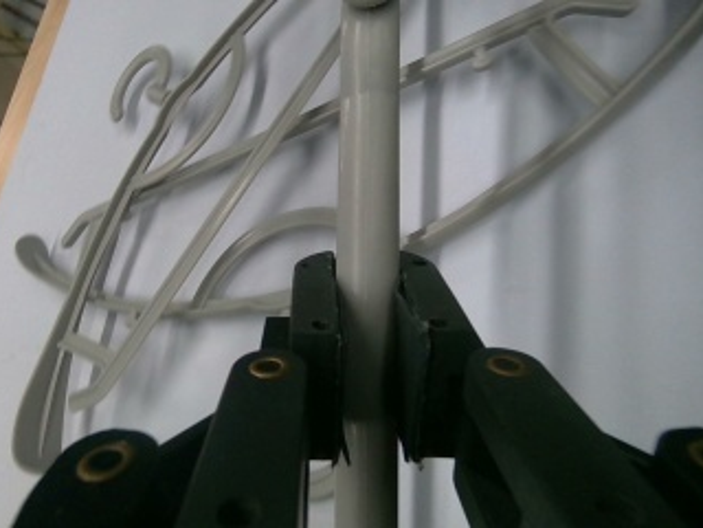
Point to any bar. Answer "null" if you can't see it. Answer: (x=367, y=221)
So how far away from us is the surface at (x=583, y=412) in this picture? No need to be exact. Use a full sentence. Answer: Relative to the camera, the surface at (x=583, y=412) sits at a depth of 63mm.
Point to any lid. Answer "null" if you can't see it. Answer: null
